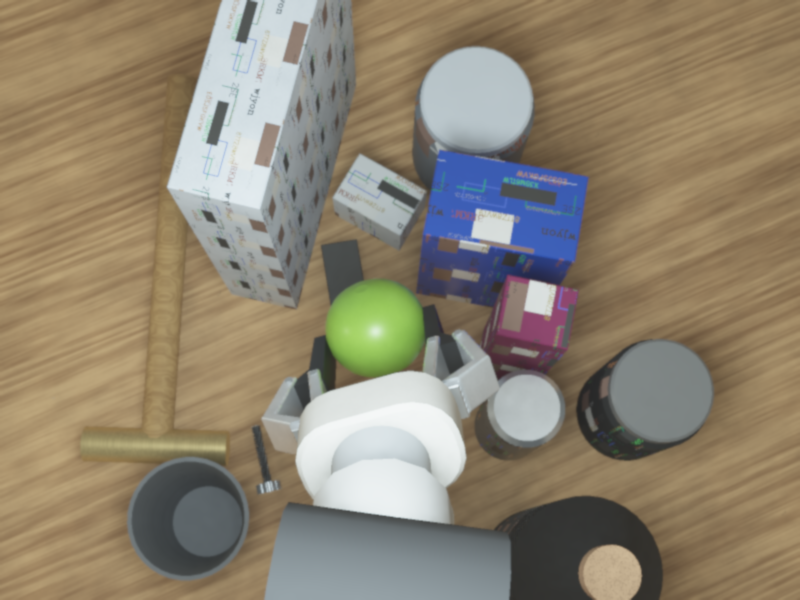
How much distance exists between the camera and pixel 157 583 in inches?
36.45

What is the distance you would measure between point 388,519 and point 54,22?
25.98 inches

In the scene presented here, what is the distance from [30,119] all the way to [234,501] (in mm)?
358

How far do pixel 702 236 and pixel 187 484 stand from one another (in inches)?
17.90

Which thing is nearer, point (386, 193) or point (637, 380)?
point (637, 380)

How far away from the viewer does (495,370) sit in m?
0.897

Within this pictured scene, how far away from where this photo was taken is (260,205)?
683mm

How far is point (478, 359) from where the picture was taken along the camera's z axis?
2.121 feet

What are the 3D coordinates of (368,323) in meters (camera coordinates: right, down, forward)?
(-0.018, 0.013, 0.693)

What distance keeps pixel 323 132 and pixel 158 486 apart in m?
0.281

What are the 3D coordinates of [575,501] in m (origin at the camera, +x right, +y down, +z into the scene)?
(0.102, 0.117, 0.706)

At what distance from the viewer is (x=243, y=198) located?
2.240 feet

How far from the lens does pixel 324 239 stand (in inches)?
38.67

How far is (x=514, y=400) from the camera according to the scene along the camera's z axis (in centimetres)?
82.3

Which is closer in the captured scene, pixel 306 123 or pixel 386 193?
pixel 306 123

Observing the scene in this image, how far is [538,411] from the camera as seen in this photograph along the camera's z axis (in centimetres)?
82.1
